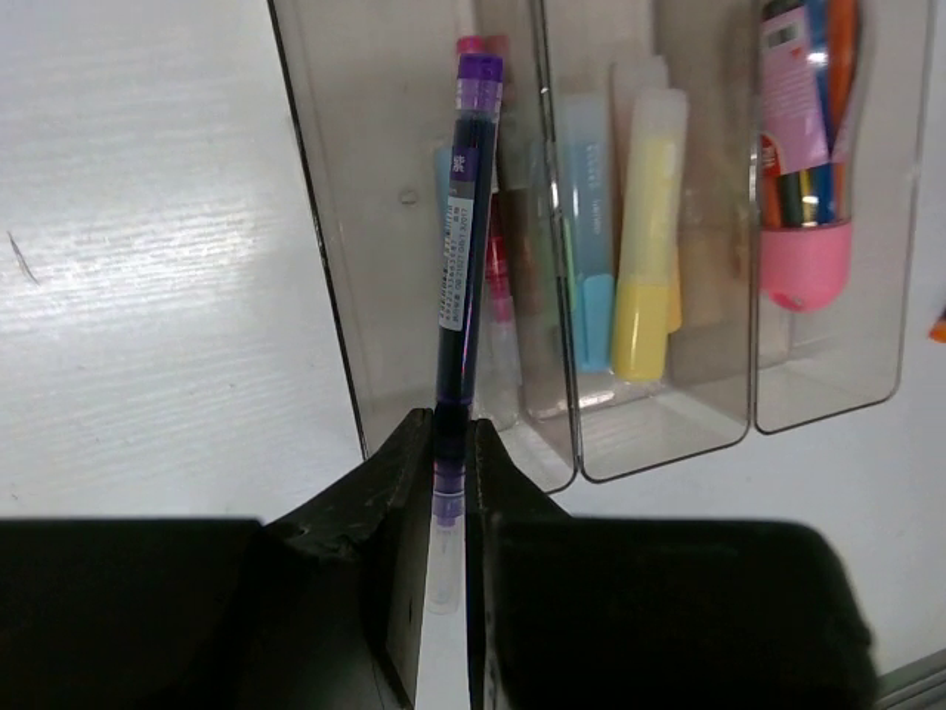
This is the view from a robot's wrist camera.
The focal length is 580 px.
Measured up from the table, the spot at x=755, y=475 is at 0.0 inches.
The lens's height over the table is 9.6 inches.
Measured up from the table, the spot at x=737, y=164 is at 1.8 inches.
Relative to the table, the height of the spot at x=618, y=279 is 1.1 inches.
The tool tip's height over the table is 4.3 inches.
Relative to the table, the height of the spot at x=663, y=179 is 1.3 inches.
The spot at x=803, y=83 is 1.6 inches above the table.
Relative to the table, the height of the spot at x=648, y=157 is 1.2 inches.
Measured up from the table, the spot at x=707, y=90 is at 0.6 inches.
